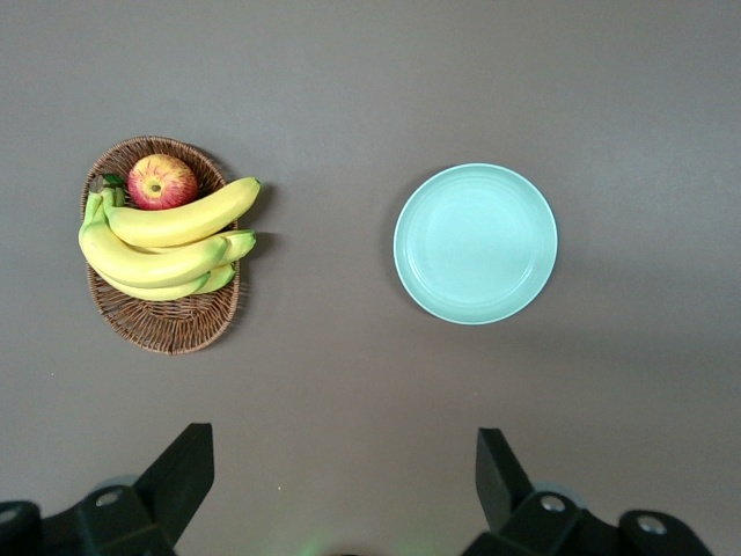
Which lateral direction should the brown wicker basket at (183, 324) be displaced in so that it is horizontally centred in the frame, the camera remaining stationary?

right

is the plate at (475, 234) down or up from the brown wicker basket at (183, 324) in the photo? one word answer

up

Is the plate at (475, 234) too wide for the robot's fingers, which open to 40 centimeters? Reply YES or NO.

NO

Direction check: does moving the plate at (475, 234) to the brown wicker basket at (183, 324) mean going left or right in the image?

left

